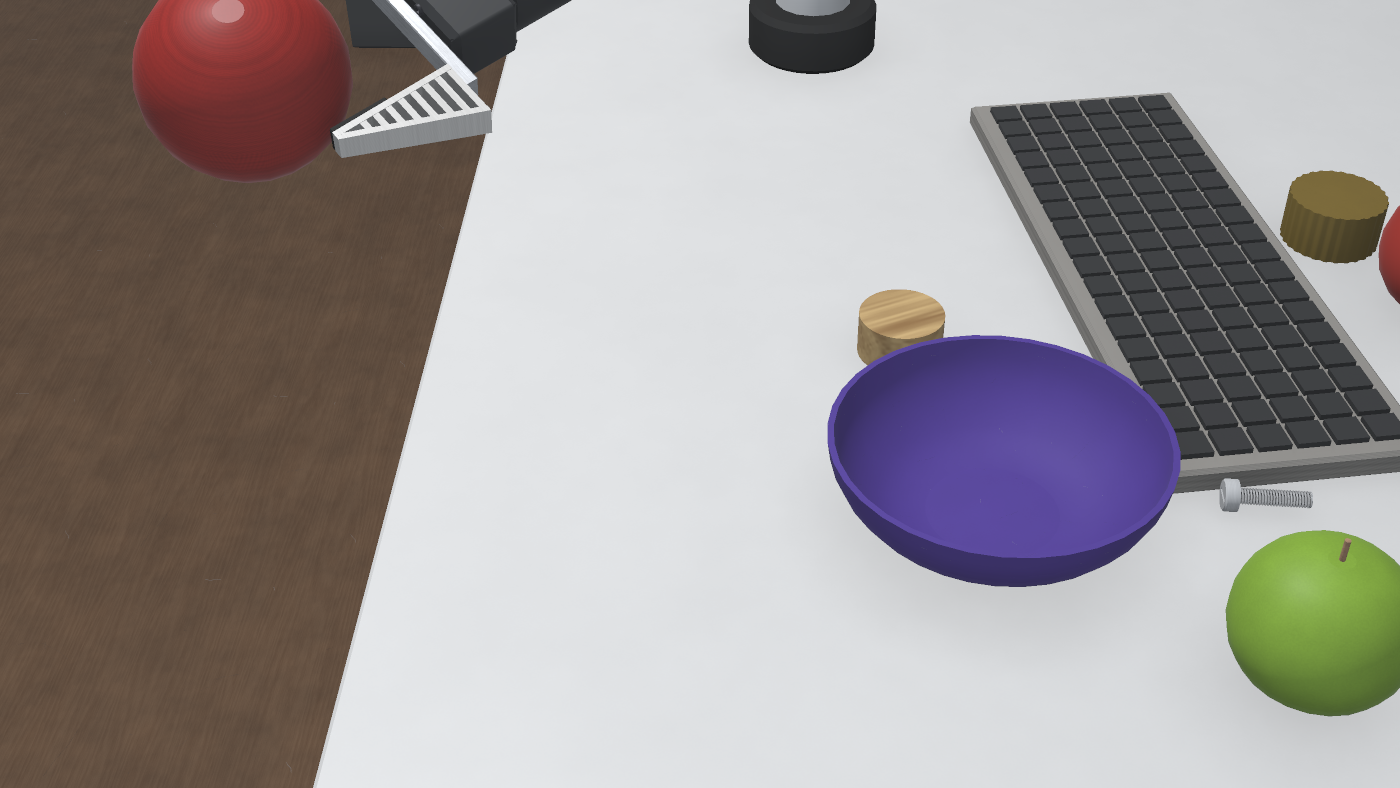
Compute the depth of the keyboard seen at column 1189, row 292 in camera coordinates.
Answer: 35.2 inches
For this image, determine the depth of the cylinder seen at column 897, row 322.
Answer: 34.1 inches
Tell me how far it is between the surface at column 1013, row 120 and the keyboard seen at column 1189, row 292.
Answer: 7.9 inches
